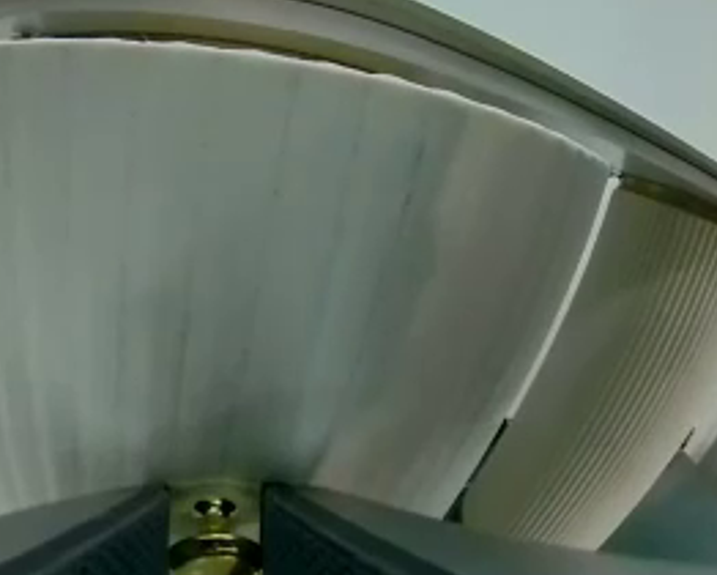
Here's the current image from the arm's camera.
Q: What's the range from the camera to the brass knob seen at column 214, row 548? A rough figure will do.
A: Estimated at 9 cm.
Q: From the camera, how far is the spot at pixel column 406, row 102? A rough figure will do.
A: About 9 cm from the camera.
Q: So how far away from us is the spot at pixel column 324, row 455 in this picture? A rough figure will do.
A: About 11 cm from the camera.
Q: In this picture, how far from the camera is the spot at pixel column 171, row 187? A rough figure will do.
A: That's 8 cm.
